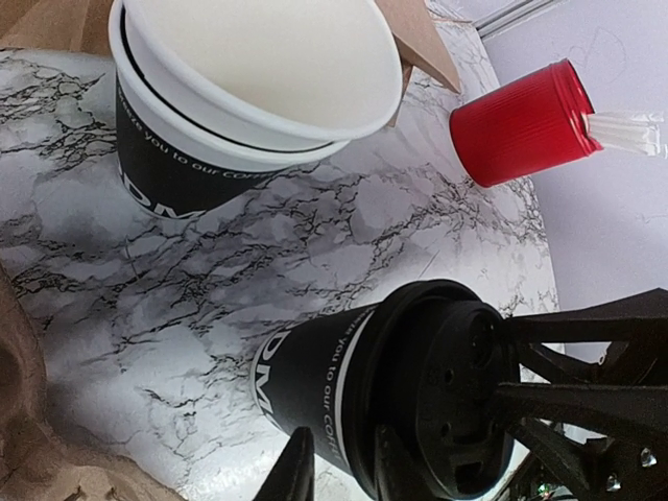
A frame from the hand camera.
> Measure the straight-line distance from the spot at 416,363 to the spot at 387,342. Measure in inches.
around 0.5 in
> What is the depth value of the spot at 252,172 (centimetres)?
around 10.4 cm
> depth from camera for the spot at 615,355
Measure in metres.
around 0.119 m
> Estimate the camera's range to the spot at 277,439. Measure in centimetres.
around 18.4 cm
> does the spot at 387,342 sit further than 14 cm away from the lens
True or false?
false
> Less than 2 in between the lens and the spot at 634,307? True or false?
false
